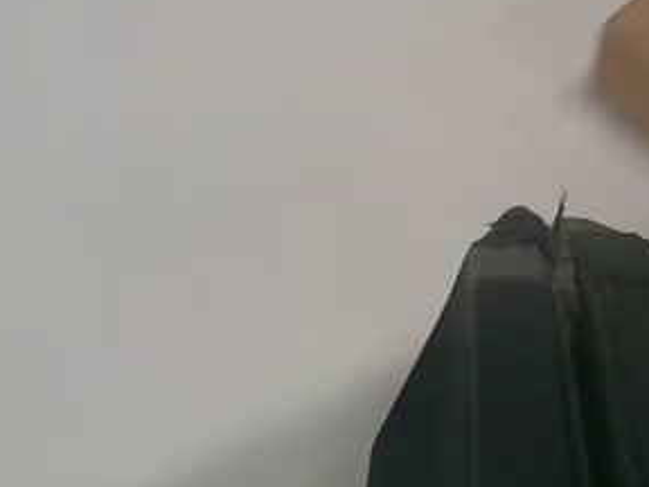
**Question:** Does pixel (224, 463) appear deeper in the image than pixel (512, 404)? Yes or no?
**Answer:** Yes

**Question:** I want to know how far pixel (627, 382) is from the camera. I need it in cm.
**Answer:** Depth: 6.3 cm.

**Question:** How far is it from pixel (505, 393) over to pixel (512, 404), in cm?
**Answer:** That's roughly 0.1 cm.

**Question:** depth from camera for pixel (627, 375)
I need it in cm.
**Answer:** Roughly 6.3 cm from the viewpoint.

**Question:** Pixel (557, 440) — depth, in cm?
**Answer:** 6.1 cm.

